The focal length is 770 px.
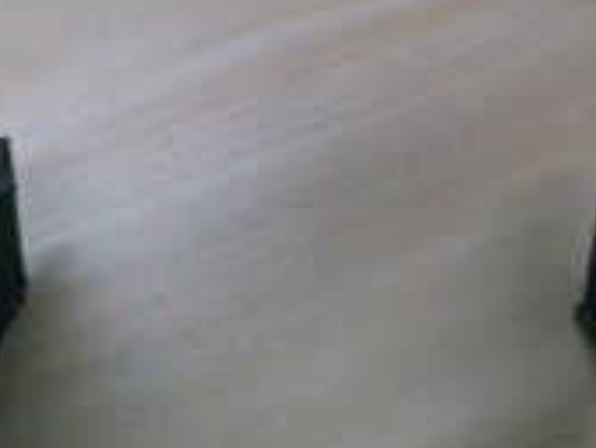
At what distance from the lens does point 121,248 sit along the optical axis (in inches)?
4.18

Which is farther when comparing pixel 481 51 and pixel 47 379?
pixel 481 51

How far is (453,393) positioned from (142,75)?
6.5 centimetres

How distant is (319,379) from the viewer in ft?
0.333

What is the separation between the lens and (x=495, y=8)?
0.416 ft

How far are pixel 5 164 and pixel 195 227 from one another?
1.20 inches

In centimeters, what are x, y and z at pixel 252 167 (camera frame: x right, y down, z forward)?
(-0.7, -0.8, 11.2)

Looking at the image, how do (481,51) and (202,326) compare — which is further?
(481,51)

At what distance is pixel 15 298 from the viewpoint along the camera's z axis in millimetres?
88

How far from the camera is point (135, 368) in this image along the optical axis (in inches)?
3.94

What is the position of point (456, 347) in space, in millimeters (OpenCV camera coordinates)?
(21, 16, 105)

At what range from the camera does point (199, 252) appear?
10.7 centimetres

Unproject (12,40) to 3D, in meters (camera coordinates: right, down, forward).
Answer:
(-0.046, -0.029, 0.118)

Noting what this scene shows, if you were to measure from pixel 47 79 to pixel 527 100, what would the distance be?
0.245 ft

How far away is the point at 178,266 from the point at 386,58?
0.047 meters

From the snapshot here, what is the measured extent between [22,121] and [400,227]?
0.191ft

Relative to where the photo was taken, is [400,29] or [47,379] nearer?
[47,379]

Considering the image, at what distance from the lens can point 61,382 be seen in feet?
0.324

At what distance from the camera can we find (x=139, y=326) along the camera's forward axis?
10.2 cm

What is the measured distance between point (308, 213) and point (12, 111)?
48mm

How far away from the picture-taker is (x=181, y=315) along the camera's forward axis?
0.103 meters
